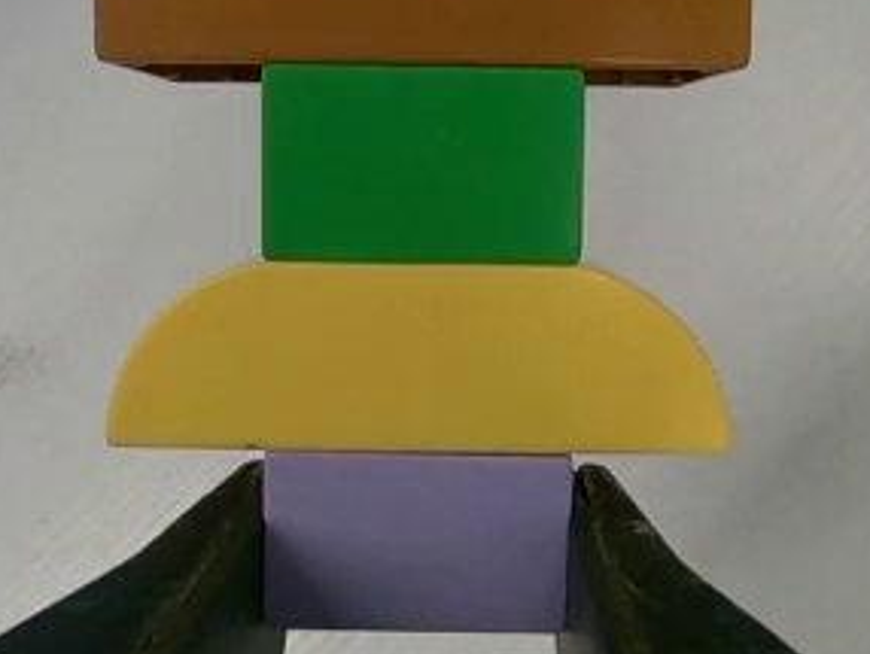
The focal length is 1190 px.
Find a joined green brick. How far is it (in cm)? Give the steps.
Position in the image: (396, 165)
Opposite edges: (264, 162), (581, 166)
Size in the image = sqrt((581 - 264)^2 + (166 - 162)^2) = 317 px
Real size: about 3.1 cm
Distance from the camera = focal length * real size / size in the image = 1190 * 3.1 / 317 = 11.6 cm
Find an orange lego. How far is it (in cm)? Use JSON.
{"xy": [202, 7], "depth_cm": 11.4}
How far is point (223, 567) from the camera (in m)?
0.11
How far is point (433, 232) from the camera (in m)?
0.12
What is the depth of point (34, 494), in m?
0.33
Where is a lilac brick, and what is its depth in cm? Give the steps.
Position in the image: (384, 539)
Opposite edges: (415, 631), (418, 455)
Size in the image = sqrt((418 - 415)^2 + (631 - 455)^2) = 176 px
Real size: about 1.9 cm
Distance from the camera = focal length * real size / size in the image = 1190 * 1.9 / 176 = 12.8 cm
